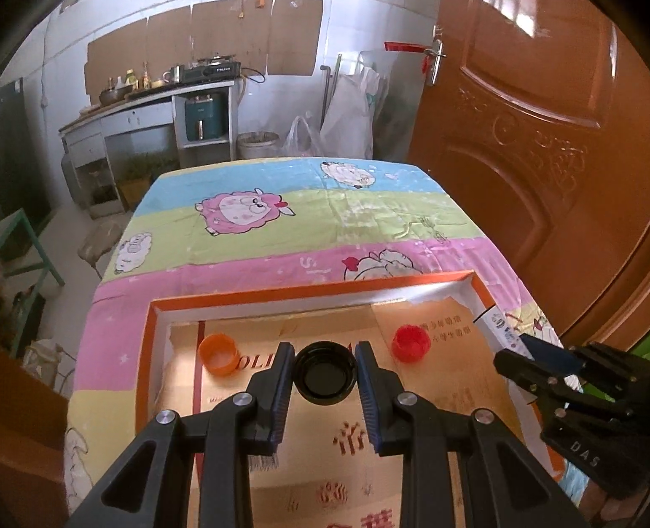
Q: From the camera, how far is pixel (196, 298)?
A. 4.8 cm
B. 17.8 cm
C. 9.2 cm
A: B.
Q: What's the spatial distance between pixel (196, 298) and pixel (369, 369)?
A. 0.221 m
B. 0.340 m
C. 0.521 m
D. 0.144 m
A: D.
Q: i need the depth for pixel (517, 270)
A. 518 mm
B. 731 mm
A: A.
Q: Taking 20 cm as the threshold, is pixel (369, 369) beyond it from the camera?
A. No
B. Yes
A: A.
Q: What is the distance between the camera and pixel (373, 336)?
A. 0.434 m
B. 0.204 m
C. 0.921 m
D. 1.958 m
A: B.
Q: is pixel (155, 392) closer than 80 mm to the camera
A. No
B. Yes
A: A.
